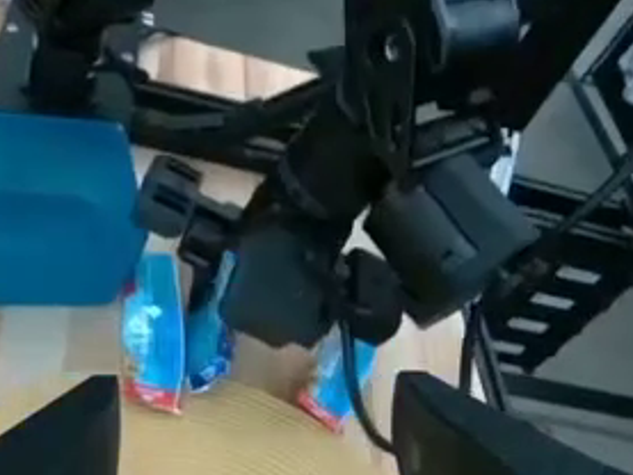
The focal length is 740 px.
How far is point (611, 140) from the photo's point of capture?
9.572ft

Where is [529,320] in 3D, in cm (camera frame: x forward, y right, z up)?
(83.5, 22.3, -9.1)

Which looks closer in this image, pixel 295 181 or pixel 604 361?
pixel 295 181

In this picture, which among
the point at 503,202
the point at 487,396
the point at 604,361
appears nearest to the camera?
the point at 503,202

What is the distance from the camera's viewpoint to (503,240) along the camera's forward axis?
36.3cm

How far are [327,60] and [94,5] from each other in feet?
0.679

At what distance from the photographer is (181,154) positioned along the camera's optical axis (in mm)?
646

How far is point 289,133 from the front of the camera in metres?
0.693

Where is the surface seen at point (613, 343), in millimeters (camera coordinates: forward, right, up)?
(2183, 806, -298)

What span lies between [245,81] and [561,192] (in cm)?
33.7

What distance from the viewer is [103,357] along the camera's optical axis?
0.472 meters

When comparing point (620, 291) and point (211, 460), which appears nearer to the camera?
point (211, 460)

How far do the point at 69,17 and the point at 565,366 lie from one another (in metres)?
1.788

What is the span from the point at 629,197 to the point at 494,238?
0.522 metres

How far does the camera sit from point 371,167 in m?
0.390

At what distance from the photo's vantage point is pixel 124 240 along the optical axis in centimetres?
46.4

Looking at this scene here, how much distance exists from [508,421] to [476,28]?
0.929ft

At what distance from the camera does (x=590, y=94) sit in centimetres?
307.0

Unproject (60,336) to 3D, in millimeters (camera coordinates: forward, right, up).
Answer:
(469, -170, -66)

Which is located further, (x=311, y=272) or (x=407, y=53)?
(x=311, y=272)

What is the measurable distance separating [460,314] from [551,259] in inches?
6.46

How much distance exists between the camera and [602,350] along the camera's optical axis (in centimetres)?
214.1

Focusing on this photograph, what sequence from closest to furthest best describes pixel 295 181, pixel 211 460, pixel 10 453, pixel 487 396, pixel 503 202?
pixel 10 453 → pixel 503 202 → pixel 295 181 → pixel 211 460 → pixel 487 396
